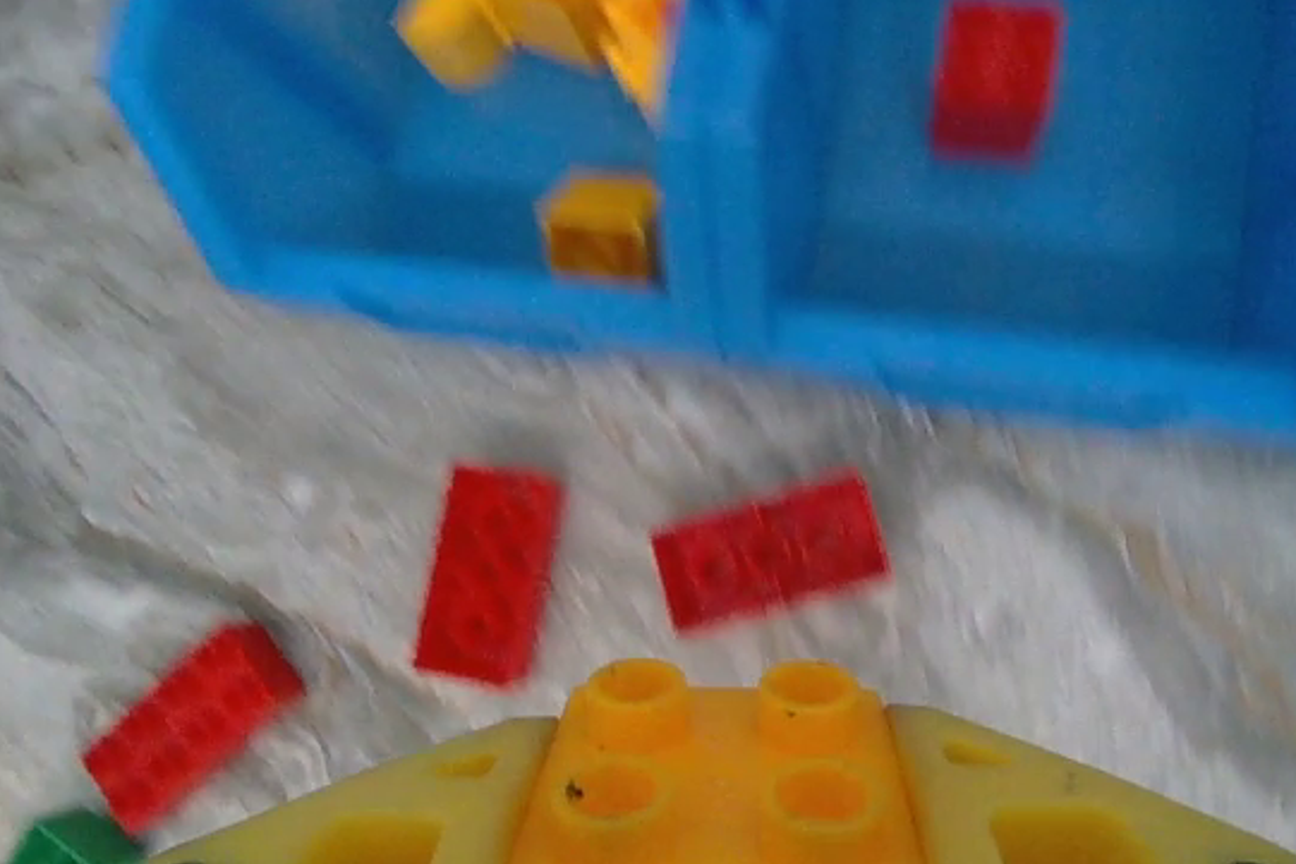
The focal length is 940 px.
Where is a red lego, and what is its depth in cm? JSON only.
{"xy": [233, 683], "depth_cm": 29.2}
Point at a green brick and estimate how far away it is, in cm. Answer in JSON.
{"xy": [73, 853], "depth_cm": 28.7}
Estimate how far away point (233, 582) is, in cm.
31.8
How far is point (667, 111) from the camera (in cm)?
19.7
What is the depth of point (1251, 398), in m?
0.22
